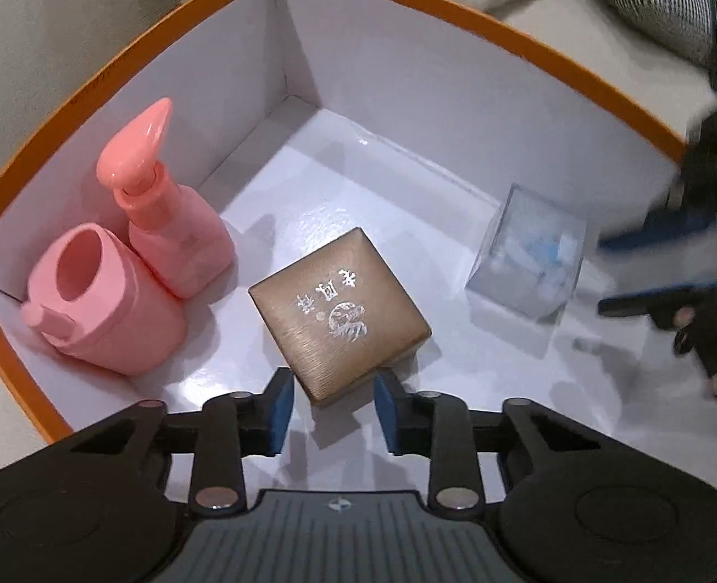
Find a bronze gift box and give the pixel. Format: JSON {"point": [337, 315]}
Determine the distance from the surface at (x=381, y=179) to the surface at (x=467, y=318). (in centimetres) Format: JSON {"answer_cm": 9.4}
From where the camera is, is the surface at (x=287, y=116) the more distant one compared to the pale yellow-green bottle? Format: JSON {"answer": null}
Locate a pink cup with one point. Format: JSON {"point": [106, 309]}
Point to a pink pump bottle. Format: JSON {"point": [178, 227]}
